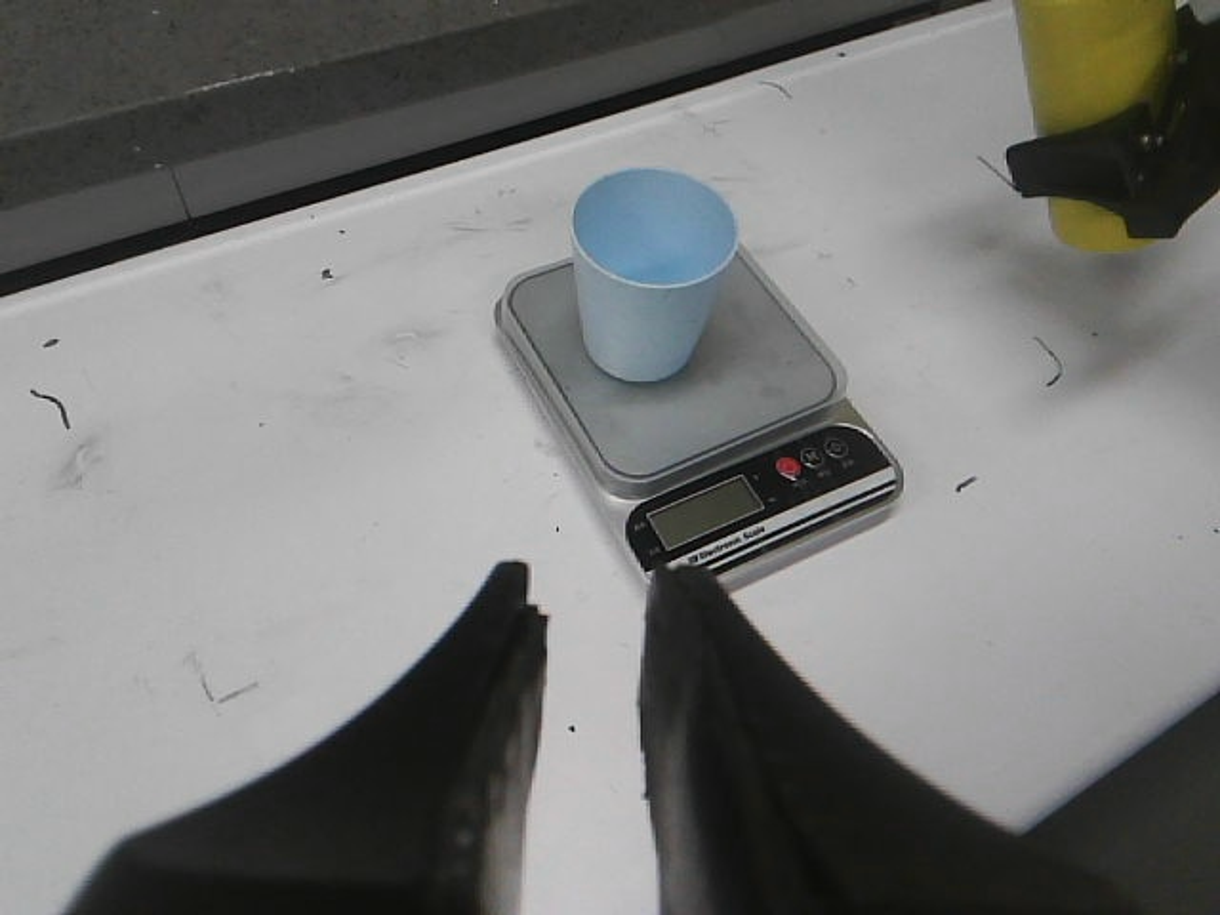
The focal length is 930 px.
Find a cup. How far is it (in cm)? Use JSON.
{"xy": [654, 233], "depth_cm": 45.5}
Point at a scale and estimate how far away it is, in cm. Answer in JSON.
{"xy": [734, 466], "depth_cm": 45.4}
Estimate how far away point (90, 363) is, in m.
0.50
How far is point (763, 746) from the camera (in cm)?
7.9
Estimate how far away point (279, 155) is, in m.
0.55
